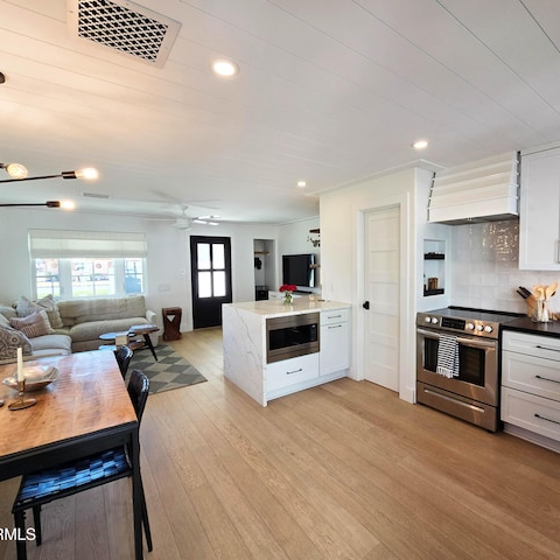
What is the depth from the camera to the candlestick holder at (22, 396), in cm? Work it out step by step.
Opposite edges: (22, 379), (22, 409)
True size across the view ≈ 15.0 cm
Size in pixels = 409 − 379 = 30 px
Focal length ≈ 320 px
Distance from the camera = focal length × true size ÷ size in pixels = 320 × 15.0 ÷ 30 = 160.0 cm
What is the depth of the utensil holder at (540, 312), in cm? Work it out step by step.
Opposite edges: (540, 299), (540, 322)
True size across the view ≈ 19.9 cm
Size in pixels = 322 − 299 = 23 px
Distance from the camera = focal length × true size ÷ size in pixels = 320 × 19.9 ÷ 23 = 276.9 cm
